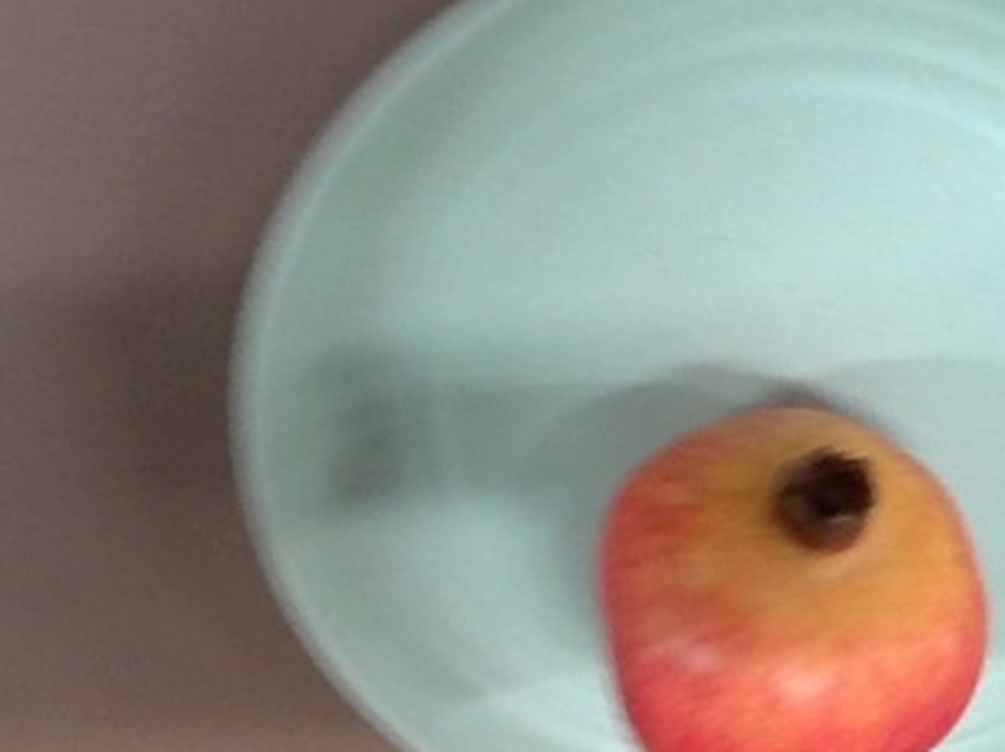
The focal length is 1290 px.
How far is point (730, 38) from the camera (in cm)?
23.1
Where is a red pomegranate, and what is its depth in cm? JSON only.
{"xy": [793, 613], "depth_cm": 22.9}
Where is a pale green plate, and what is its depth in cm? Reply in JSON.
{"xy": [830, 148], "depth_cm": 24.1}
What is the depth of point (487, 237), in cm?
25.6
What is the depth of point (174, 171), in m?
0.264
